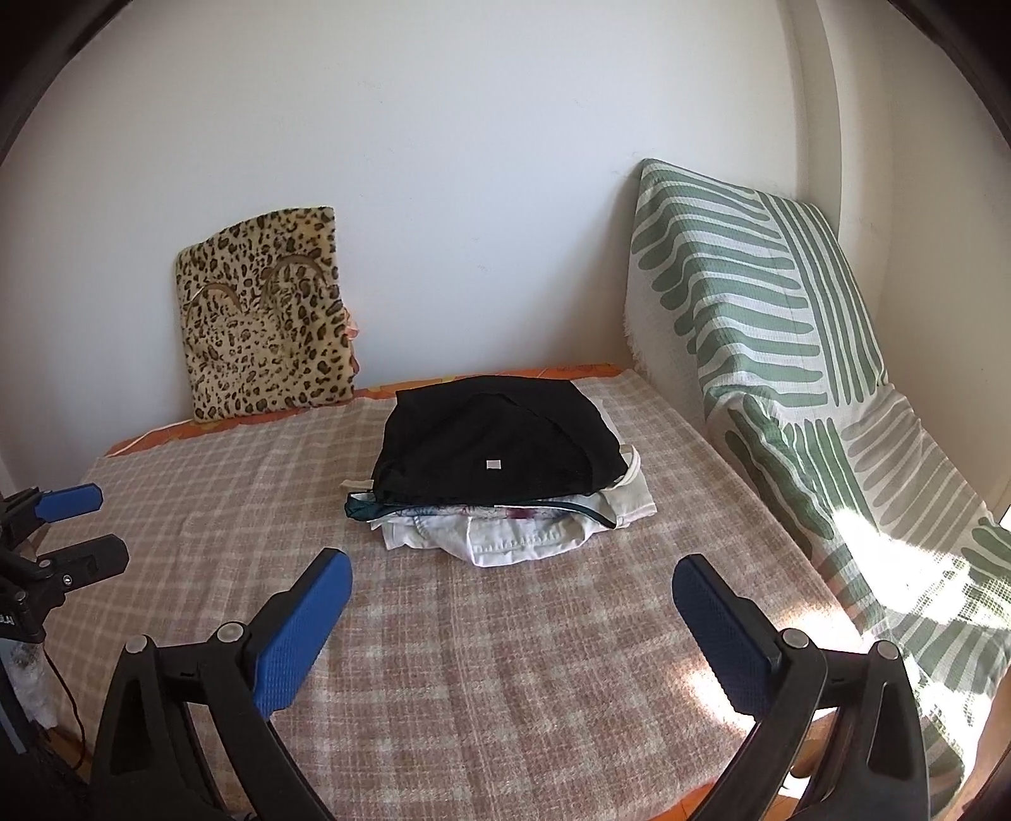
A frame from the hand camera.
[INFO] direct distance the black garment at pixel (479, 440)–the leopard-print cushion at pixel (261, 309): 508 millimetres
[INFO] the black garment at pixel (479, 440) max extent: 238 millimetres
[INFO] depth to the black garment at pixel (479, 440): 375 millimetres
